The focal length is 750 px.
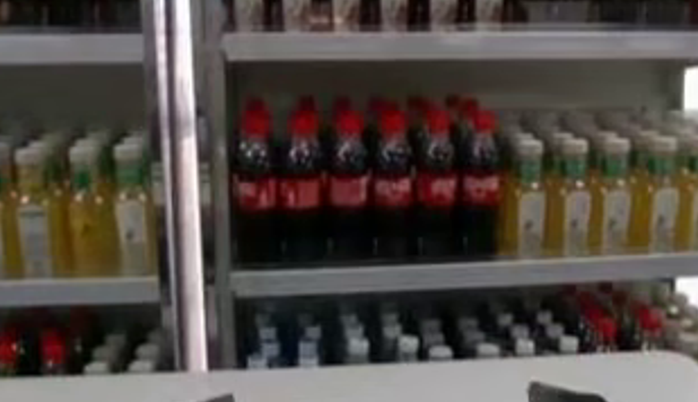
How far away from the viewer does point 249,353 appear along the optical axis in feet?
4.18

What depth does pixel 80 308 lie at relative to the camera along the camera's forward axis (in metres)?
1.33

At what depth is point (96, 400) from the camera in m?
0.58

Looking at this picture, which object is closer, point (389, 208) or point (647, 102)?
point (389, 208)

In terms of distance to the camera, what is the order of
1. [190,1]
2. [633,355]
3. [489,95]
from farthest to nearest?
[489,95] > [190,1] > [633,355]

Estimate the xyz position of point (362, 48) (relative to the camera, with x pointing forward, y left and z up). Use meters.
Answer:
(1.128, -0.021, 0.225)

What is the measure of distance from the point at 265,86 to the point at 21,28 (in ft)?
1.47

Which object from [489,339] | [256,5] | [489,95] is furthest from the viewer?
[489,95]

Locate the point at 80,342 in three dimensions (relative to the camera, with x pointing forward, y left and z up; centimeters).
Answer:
(123.8, 44.5, -23.4)

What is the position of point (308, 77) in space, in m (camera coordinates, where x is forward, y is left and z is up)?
(1.433, 0.076, 0.231)

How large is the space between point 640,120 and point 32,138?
3.531 ft

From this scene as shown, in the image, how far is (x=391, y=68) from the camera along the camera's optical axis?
1.44 m

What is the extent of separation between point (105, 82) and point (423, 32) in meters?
0.62

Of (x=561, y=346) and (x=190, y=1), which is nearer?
(x=190, y=1)

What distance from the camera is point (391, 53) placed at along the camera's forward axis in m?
1.13

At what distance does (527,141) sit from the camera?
1192 mm

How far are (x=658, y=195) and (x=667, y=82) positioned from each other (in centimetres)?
43.7

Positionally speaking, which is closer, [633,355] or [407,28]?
[633,355]

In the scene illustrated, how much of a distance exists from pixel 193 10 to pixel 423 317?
678 mm

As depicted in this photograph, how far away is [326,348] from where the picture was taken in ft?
4.18

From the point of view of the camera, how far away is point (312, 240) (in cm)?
118.3

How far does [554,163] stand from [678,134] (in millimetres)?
241

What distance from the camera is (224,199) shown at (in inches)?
44.37
